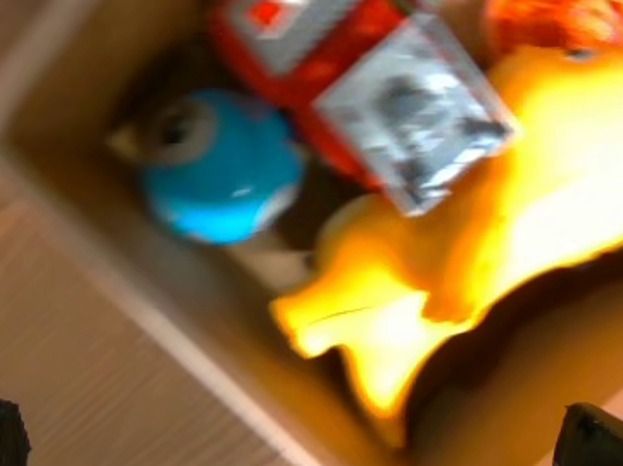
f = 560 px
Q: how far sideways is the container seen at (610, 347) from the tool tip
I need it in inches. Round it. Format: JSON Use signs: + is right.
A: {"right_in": 4}
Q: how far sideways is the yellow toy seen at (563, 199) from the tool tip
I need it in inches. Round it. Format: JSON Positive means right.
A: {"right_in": 3}
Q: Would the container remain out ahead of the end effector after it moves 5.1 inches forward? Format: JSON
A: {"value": false}
